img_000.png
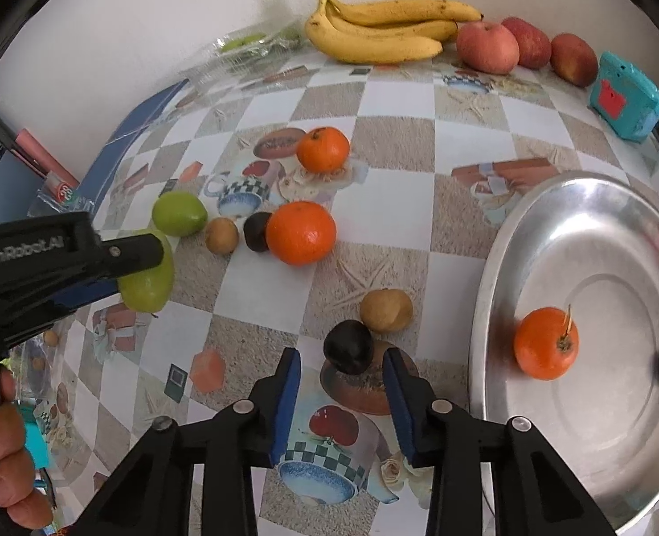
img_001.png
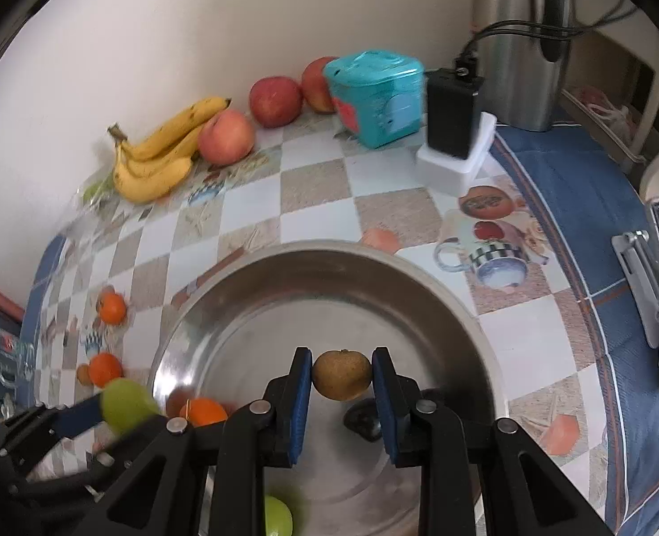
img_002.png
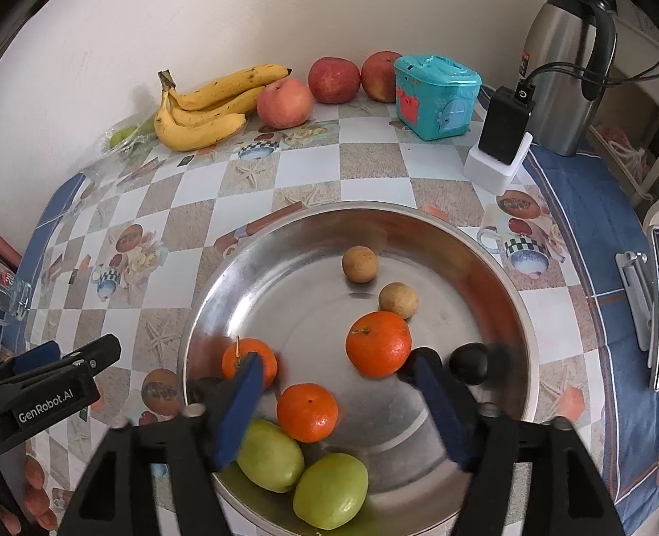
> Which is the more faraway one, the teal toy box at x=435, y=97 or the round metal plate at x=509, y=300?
The teal toy box
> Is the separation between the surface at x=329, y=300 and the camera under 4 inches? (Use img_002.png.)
Nope
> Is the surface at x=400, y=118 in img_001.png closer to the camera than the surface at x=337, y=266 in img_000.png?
Nope
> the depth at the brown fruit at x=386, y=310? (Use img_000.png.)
Around 4.9 inches
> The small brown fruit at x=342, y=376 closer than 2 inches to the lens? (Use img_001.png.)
Nope
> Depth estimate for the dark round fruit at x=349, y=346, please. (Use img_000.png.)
Around 4.8 inches
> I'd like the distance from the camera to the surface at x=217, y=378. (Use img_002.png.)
Around 6.1 inches
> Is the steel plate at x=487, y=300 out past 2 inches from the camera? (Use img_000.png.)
Yep
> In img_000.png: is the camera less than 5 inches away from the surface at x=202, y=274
Nope
